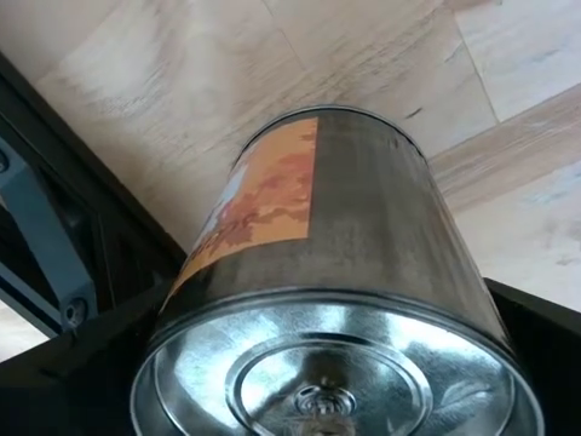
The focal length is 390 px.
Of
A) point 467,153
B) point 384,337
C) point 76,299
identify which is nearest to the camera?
point 384,337

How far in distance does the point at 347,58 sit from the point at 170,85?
62 mm

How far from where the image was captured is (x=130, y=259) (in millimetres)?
138

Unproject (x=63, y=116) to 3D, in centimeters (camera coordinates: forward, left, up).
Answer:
(13.9, 8.2, 3.6)

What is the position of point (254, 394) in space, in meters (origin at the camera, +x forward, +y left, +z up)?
(0.076, 0.007, -0.035)

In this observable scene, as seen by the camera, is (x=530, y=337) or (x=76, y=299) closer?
(x=530, y=337)

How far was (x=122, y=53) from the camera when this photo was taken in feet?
0.432

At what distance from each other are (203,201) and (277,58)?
62 millimetres

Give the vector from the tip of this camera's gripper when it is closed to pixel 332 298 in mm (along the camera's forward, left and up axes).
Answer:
(-48, 2, 8)

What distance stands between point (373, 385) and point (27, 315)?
0.524 feet

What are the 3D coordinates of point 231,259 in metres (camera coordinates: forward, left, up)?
(0.073, 0.011, -0.008)

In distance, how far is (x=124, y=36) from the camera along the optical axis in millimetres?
129

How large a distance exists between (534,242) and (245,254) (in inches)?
5.36

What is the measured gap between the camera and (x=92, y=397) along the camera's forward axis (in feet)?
0.215

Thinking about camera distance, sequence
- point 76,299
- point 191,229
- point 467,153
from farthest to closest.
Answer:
point 191,229
point 467,153
point 76,299

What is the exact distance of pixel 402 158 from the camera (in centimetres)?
11.2

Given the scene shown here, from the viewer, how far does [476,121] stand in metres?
0.135

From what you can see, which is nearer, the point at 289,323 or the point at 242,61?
the point at 289,323

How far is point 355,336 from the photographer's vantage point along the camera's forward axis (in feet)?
0.216

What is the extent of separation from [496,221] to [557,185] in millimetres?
24

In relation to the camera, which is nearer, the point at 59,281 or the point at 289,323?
the point at 289,323

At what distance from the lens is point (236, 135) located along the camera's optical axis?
0.475 feet

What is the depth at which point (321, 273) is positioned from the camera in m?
0.064

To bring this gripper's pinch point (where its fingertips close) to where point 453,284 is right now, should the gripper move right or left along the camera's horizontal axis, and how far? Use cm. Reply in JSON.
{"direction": "right", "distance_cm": 2.1}

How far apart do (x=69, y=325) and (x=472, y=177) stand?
148 mm

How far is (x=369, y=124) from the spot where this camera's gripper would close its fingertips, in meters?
0.053

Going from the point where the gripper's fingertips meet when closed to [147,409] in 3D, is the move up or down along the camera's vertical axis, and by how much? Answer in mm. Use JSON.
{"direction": "down", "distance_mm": 19}
